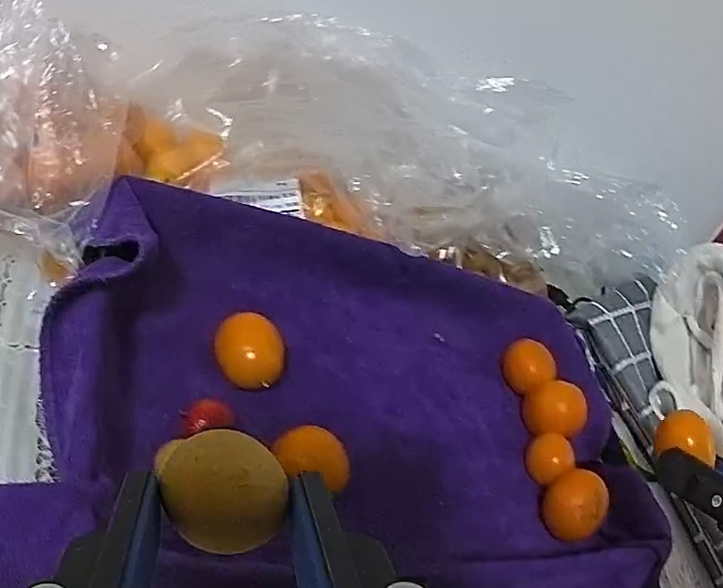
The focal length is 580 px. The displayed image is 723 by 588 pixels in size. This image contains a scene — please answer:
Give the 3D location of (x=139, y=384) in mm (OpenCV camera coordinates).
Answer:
(-96, 39, 236)

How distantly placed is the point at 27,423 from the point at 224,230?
0.505 ft

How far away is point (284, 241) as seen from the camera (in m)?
0.33

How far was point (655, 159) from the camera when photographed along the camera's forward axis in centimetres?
55.0

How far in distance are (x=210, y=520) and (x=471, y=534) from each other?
203 millimetres

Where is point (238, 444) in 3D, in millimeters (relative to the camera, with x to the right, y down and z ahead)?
(-25, 31, 116)

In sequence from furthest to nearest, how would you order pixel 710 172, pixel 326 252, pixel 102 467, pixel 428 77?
pixel 710 172, pixel 428 77, pixel 326 252, pixel 102 467

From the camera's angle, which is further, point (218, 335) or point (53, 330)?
point (218, 335)

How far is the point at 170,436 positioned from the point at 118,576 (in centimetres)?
16.1

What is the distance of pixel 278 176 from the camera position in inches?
13.60

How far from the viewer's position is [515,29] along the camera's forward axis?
411 millimetres

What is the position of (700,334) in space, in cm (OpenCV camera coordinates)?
(32.1, 2.9, 47.1)

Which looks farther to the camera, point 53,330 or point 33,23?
point 33,23

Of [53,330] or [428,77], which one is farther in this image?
[428,77]

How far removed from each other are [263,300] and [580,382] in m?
0.23

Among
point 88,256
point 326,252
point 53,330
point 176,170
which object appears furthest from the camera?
point 326,252

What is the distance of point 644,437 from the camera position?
42.4cm

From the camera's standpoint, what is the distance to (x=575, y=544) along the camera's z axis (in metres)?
0.30

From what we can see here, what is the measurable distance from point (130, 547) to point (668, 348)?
509 millimetres

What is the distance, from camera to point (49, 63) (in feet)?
0.83

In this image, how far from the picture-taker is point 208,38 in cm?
33.4

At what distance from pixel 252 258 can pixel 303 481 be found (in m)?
0.23

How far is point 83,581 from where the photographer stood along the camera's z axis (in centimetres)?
7.2
